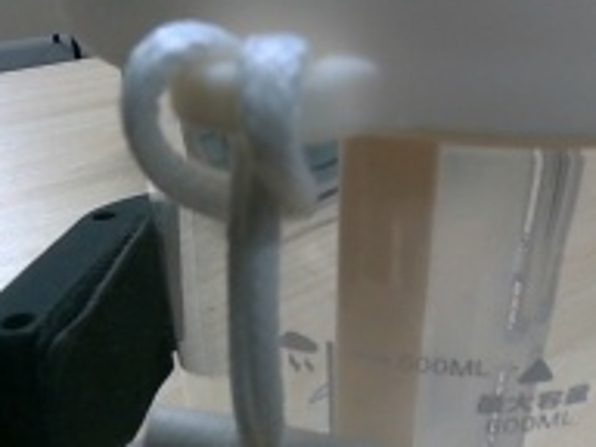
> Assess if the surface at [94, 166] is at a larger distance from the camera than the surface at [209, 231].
yes
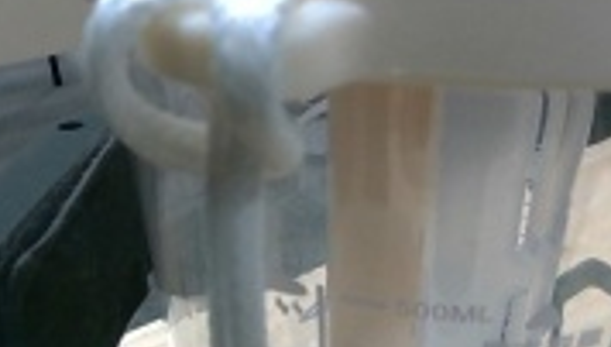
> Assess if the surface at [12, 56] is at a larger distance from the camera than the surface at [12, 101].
no
